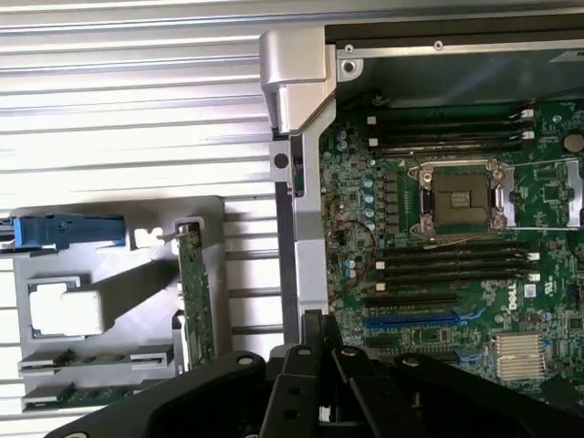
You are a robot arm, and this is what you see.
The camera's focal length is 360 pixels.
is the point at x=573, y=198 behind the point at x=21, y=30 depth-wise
No
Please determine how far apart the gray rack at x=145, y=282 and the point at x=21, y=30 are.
0.294m
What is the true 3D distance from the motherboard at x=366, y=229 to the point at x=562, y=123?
0.220m
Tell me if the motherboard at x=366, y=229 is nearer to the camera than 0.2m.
No
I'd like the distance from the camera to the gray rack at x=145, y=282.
0.318m
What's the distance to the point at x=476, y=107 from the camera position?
0.349m
